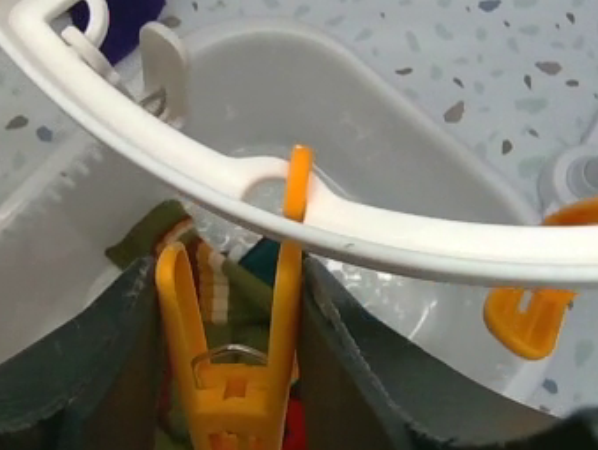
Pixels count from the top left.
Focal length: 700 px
Pick the nearer of the spot at <575, 122> and the spot at <321, 346>.
A. the spot at <575, 122> B. the spot at <321, 346>
B.
Work out how far the spot at <89, 205> is from the camera's viewpoint.
A. 1.26m B. 0.76m C. 0.45m
C.
Depth comparison between the spot at <36, 390> and the spot at <540, 179>: which is farther?
A. the spot at <36, 390> B. the spot at <540, 179>
B.
Camera distance of the spot at <216, 89>?
A. 0.46m B. 0.23m
A.
Could you tell me how far apart the spot at <321, 346> and the spot at <36, 390> really are?
A. 0.04m B. 0.02m
A.
How far off is the spot at <434, 147> from whoever took this picture?
A. 0.43m B. 0.31m C. 0.22m D. 0.15m
A.
How far from the spot at <89, 205> is the spot at <540, 179>?
A. 0.18m B. 0.35m C. 0.09m D. 0.71m
B.
